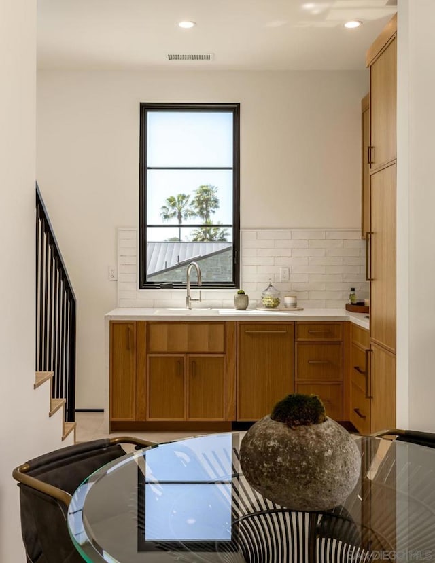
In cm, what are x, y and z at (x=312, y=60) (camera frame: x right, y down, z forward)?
(79, -182, 450)

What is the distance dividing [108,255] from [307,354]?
1913 millimetres

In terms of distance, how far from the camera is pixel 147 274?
15.8 ft

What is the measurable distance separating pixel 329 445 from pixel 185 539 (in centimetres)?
38

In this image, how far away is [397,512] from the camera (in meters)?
1.34

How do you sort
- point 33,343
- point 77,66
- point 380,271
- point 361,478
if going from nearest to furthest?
point 361,478, point 33,343, point 380,271, point 77,66

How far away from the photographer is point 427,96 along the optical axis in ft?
7.66

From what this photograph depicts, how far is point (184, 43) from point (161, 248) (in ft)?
5.50

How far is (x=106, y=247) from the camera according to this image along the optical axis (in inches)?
188

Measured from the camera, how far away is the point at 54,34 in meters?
4.00

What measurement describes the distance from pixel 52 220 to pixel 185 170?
1.23m

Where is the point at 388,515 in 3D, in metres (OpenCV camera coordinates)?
(0.41, 0.57, 1.33)

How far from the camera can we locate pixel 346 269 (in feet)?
15.6

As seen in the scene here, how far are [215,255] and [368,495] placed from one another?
3.49 meters

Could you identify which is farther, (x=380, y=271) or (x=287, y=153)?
(x=287, y=153)

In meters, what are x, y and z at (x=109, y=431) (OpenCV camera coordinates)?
(-0.82, 1.14, 4.14)

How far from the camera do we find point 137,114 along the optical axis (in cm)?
473

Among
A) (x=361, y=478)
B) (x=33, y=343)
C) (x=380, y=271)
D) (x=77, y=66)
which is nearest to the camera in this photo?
(x=361, y=478)

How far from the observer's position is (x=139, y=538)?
1.18 metres

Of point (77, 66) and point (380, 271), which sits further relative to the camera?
point (77, 66)

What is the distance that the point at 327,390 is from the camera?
13.7 feet

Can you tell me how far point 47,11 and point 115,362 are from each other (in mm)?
2488

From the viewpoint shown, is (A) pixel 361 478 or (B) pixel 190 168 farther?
(B) pixel 190 168
